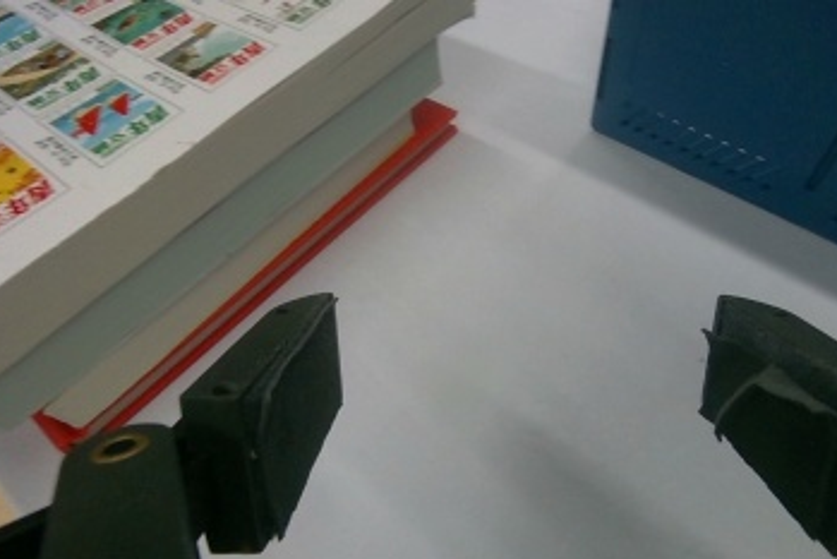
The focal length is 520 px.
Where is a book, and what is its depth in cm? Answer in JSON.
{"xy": [65, 430], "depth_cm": 14.1}
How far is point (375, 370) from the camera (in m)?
0.161
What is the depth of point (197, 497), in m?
0.065
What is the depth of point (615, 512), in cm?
13.6
